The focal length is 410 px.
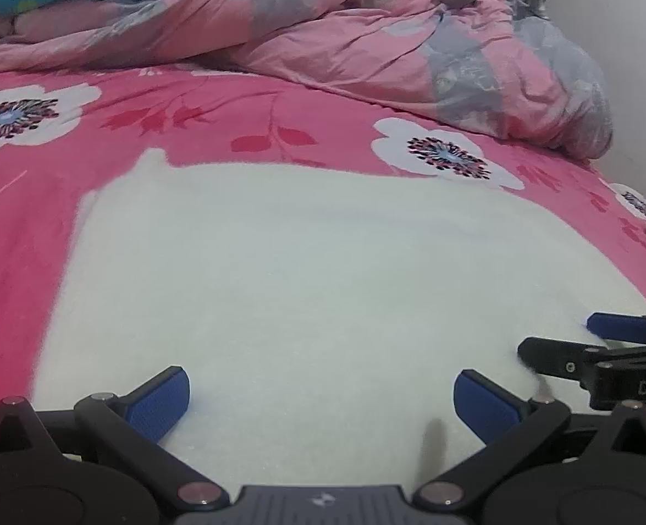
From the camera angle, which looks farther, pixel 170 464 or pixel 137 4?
pixel 137 4

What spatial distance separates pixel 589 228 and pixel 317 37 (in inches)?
21.75

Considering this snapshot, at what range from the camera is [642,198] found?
2.657 feet

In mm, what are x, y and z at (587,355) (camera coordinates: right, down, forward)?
(123, 42, 159)

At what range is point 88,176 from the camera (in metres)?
0.303

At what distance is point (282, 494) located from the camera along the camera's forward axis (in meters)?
0.060

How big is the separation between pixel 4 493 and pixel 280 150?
41.4 centimetres

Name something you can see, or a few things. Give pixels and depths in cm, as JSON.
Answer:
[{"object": "white fleece garment", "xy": [318, 287], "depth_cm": 21.3}]

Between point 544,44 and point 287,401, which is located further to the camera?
point 544,44

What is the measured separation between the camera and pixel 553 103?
705 mm

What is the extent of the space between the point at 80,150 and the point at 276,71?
1.393 ft

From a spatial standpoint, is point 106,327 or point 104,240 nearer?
point 106,327

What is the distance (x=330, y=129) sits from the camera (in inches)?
20.58

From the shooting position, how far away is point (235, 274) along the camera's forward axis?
205mm

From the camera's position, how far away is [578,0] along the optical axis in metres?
1.451

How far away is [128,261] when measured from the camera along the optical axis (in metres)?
0.190

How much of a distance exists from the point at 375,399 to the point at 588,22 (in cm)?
217.9

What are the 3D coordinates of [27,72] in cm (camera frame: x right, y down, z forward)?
(-47.0, -31.0, 47.9)
